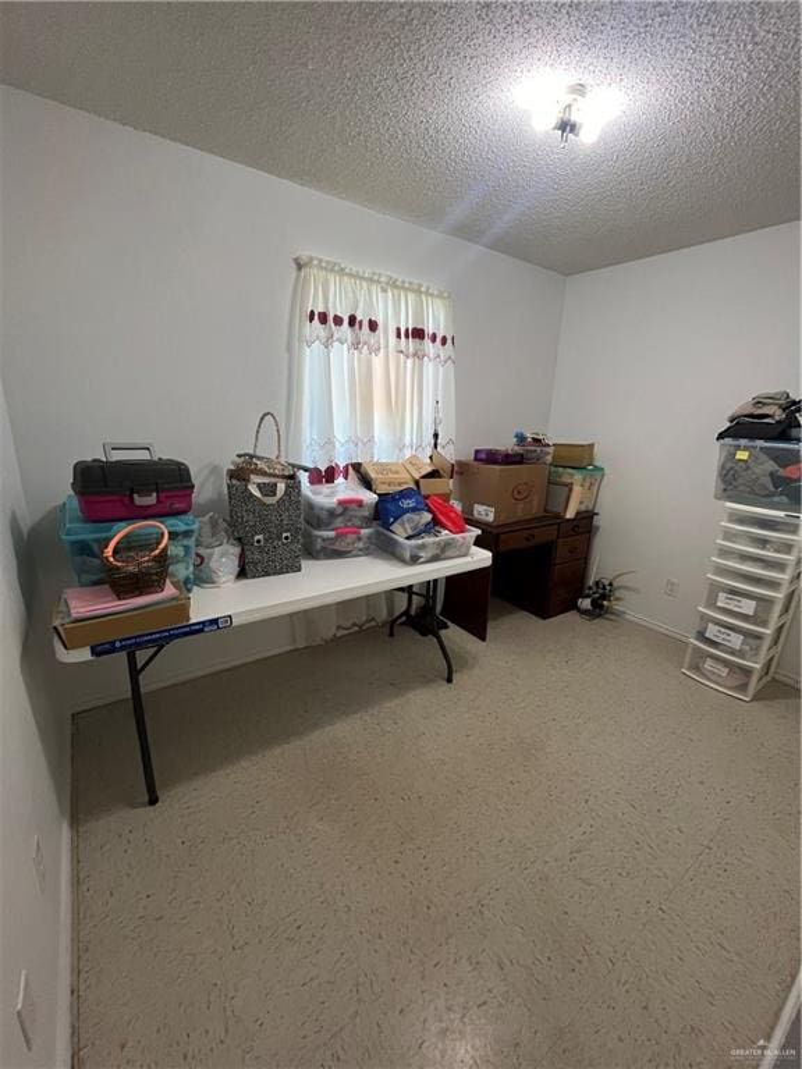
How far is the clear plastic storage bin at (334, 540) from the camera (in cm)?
217.8
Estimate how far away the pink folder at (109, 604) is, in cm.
139.0
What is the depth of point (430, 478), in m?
2.525
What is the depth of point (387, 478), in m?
2.381
